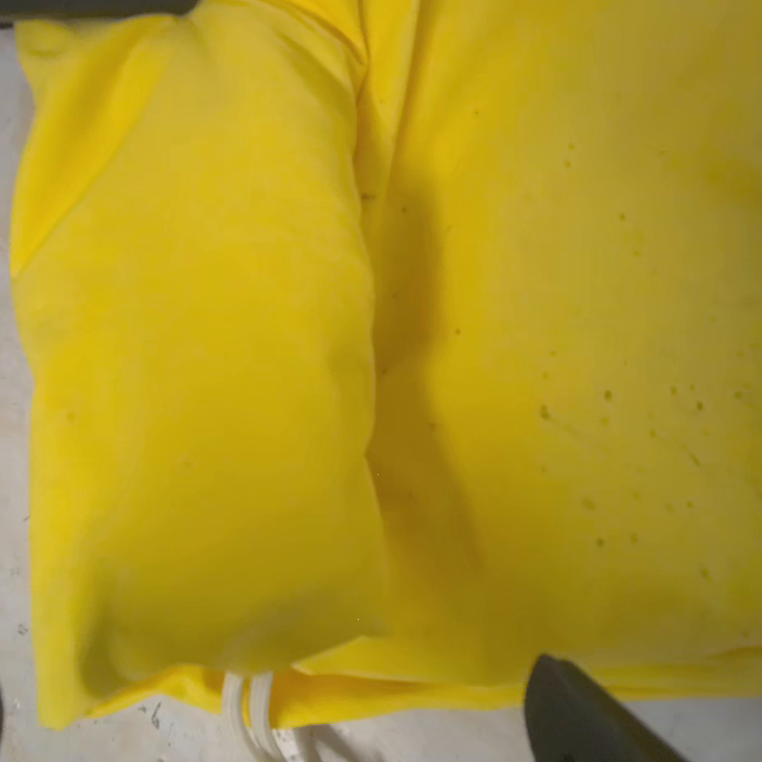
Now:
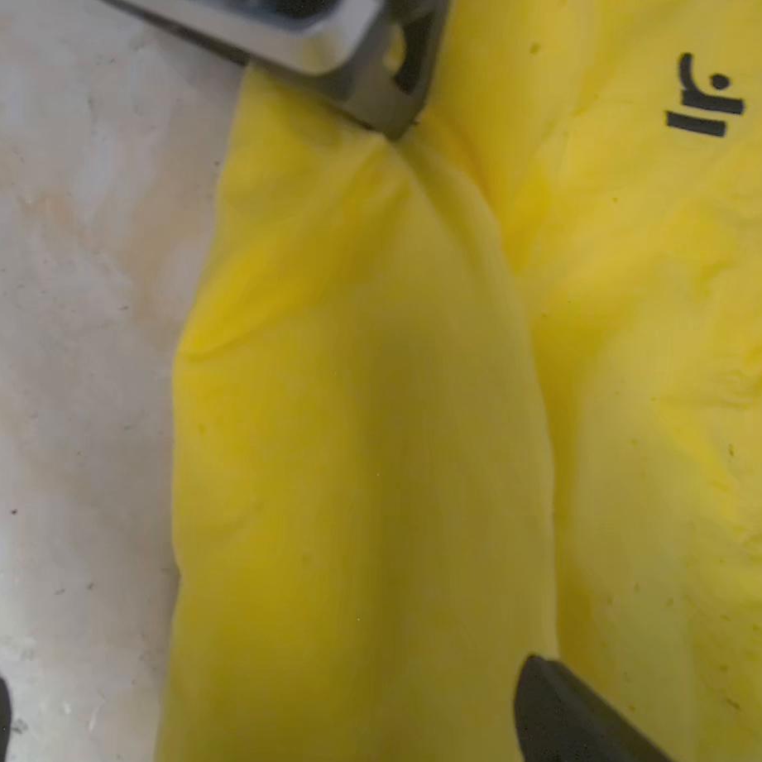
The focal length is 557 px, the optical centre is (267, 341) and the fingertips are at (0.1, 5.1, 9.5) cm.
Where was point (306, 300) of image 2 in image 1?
[86, 186]
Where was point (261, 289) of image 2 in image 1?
[47, 193]
